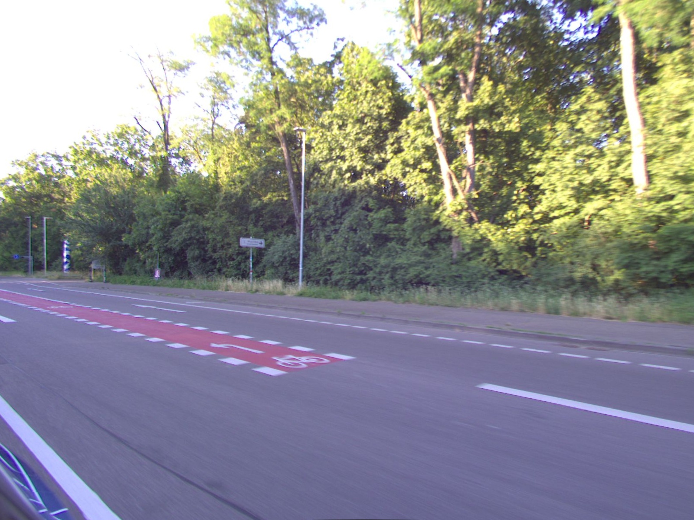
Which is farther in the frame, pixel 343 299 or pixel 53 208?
pixel 53 208

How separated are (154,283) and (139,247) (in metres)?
4.53

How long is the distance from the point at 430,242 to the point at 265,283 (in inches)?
524

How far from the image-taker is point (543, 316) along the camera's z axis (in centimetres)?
1289

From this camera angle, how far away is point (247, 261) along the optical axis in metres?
29.1

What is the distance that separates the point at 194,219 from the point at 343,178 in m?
12.6

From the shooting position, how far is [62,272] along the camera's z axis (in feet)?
208

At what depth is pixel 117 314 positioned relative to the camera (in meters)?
14.6

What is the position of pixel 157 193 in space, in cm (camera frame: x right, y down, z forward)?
(-1730, -590, 4048)

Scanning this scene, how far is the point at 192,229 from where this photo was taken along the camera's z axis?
31.1 meters

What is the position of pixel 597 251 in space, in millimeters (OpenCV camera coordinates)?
(8673, -268, 14621)

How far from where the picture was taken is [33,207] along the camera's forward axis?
69369 mm

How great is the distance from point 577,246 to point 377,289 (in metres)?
8.70

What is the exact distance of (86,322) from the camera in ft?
40.1

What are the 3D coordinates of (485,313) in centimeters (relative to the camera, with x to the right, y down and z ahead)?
(464, 173, 1430)

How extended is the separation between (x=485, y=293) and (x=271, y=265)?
1436 cm

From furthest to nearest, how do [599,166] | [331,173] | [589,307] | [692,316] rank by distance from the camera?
[331,173]
[599,166]
[589,307]
[692,316]

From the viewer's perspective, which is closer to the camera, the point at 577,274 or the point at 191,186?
the point at 577,274

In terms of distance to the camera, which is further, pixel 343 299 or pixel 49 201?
pixel 49 201

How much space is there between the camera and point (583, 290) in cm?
1463

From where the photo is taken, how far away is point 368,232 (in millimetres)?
21251

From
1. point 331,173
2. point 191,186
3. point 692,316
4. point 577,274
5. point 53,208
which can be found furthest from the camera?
point 53,208

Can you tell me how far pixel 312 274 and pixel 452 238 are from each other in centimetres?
817
